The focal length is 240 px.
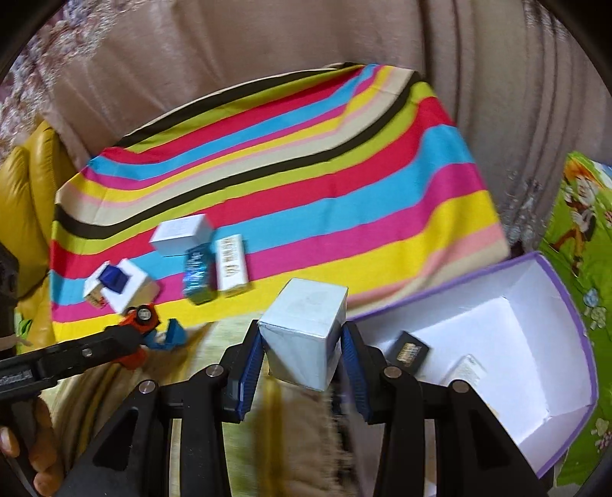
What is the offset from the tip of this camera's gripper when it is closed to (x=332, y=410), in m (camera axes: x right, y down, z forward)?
(0.021, 0.071, 0.023)

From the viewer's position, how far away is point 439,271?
0.211 metres

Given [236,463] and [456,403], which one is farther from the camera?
[236,463]

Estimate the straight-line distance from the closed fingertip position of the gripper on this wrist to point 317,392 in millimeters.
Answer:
62

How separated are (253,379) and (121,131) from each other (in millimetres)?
821

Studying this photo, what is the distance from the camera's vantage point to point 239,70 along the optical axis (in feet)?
1.520

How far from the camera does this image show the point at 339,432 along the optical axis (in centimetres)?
13.5

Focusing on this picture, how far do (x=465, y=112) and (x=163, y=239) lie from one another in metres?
0.746

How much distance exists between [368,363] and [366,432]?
216 millimetres

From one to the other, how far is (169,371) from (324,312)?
0.127 meters

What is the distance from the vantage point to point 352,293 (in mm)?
229

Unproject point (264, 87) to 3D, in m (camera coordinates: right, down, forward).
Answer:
(-0.100, -0.479, 0.500)

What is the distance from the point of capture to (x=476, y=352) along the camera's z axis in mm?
249

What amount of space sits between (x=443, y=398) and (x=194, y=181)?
0.526 meters

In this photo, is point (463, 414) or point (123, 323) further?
point (123, 323)

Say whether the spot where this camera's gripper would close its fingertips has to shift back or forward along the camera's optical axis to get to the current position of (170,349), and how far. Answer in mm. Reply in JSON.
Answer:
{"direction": "forward", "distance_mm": 31}

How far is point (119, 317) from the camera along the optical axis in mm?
260

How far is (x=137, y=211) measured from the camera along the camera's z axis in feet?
1.426

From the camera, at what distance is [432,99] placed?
10.22 inches

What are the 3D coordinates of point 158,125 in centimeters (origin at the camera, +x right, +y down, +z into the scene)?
(-42.5, -41.4, 51.5)

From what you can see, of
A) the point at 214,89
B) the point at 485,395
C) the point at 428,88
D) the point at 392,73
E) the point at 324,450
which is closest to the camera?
the point at 324,450

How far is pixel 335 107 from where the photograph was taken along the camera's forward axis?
482mm

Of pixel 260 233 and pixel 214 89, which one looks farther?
pixel 214 89

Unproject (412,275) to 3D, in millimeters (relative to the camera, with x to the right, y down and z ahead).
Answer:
(112, 10, 221)

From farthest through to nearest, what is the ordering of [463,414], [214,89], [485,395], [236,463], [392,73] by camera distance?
[214,89], [392,73], [485,395], [236,463], [463,414]

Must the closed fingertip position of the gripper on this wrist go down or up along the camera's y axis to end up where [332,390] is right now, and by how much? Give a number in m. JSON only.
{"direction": "down", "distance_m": 0.061}

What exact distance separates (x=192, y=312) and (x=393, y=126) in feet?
1.340
